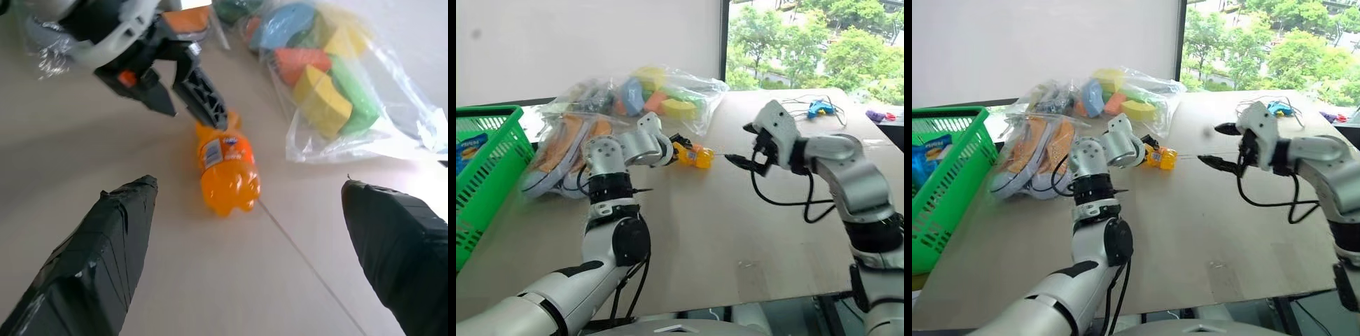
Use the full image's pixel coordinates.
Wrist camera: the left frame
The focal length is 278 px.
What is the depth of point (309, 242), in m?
0.315
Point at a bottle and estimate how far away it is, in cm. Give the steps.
Pixel: (226, 171)
Edge pixels: (200, 170), (254, 157)
Span in pixels = √((254 - 200)² + (170 - 157)²) = 56 px
Physical span ≈ 5.8 cm
Depth = focal length · physical span / span in pixels = 278 · 5.8 / 56 = 28.8 cm
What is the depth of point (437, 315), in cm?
6.2
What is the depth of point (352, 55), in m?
0.492
